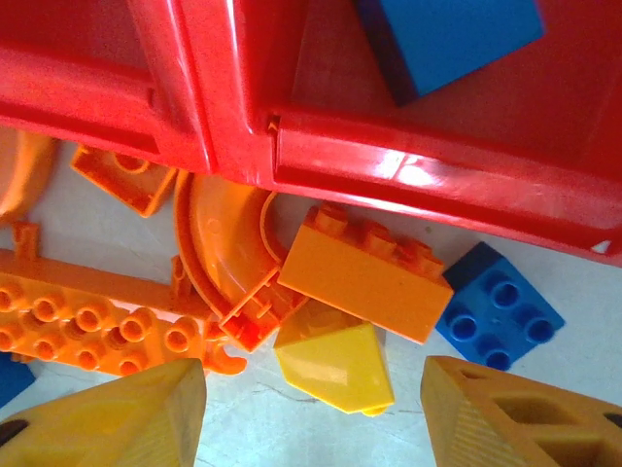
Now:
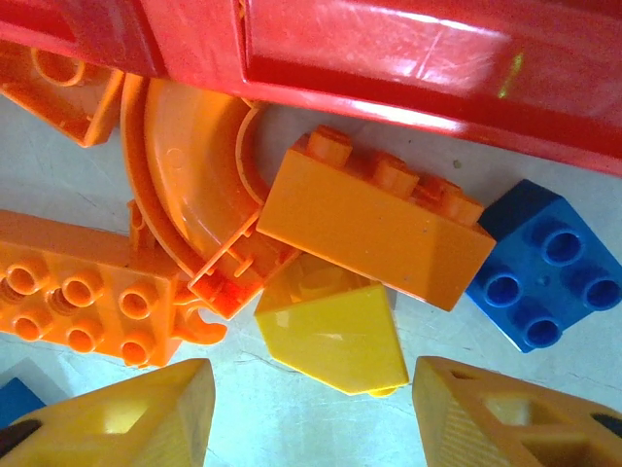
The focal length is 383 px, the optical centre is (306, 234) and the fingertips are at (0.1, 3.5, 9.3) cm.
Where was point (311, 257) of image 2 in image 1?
[317, 303]
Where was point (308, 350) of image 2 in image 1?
[315, 376]
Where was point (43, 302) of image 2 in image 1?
[100, 338]
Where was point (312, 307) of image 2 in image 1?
[318, 341]
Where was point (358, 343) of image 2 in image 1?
[354, 370]
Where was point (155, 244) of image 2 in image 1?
[192, 292]
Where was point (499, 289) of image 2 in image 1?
[461, 327]
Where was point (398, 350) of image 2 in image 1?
[386, 376]
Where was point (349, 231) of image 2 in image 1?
[346, 283]
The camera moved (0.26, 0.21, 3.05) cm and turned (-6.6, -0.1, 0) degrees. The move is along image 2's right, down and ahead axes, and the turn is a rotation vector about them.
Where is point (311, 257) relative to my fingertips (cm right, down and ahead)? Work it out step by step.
Same point in image 1: (317, 303)
Lens distortion: small
Without the rotation = (317, 303) rotated by (6.6, 0.1, 0) degrees = (318, 258)
Parallax in x = 318 - 311 = 7 px, too small to triangulate
Depth by eye: about 10.1 cm
Right of the camera = (x - centre x) * depth / focal length = (311 - 306) * 10.1 / 383 = 0.1 cm
Down from the camera = (y - centre y) * depth / focal length = (257 - 234) * 10.1 / 383 = 0.6 cm
Offset = (right, down, depth) - fingertips = (0.1, 0.6, 10.1) - (0.1, 3.5, 9.3) = (0.0, -2.9, 0.8) cm
Between the fingers? no
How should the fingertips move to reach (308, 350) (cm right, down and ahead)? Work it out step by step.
Same point in image 1: (315, 376)
Lens distortion: small
Without the rotation = (315, 376) rotated by (6.6, 0.1, 0) degrees = (315, 328)
Parallax in y = 328 - 350 = -22 px
Pixels from centre = 328 - 234 = 94 px
Depth = (focal length * move down - pixels from centre * move ahead) / parallax = (383 * 0.21 - 94 * 3.05) / (-22) = (80.43 - 286.7) / (-22) = -206.27 / (-22) = 9.4 cm
Right of the camera = (x - centre x) * depth / focal length = (308 - 306) * 9.4 / 383 = 0.0 cm
Down from the camera = (y - centre y) * depth / focal length = (350 - 234) * 9.4 / 383 = 2.8 cm
Offset = (right, down, depth) - fingertips = (0.0, 2.8, 9.4) - (0.1, 3.5, 9.3) = (-0.1, -0.7, 0.1) cm
Between the fingers? yes
